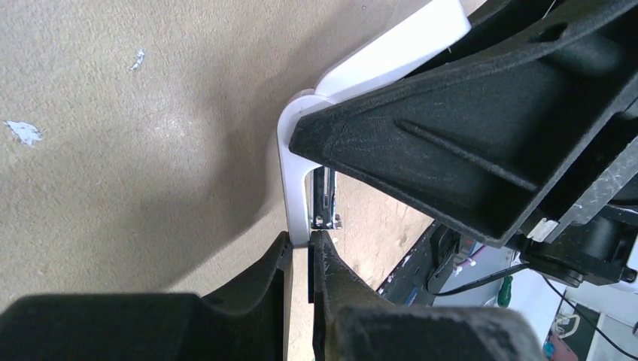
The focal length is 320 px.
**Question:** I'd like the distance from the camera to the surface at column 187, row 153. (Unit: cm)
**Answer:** 12.3 cm.

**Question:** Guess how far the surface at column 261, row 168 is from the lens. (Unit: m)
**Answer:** I'd say 0.152 m.

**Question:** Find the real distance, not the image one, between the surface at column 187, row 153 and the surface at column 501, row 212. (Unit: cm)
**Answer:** 11.4 cm

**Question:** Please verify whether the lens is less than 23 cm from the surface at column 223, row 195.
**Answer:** yes

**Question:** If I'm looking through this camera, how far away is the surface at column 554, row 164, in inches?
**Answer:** 3.7 in, roughly.

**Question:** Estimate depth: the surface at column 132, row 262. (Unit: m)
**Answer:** 0.119 m, roughly.

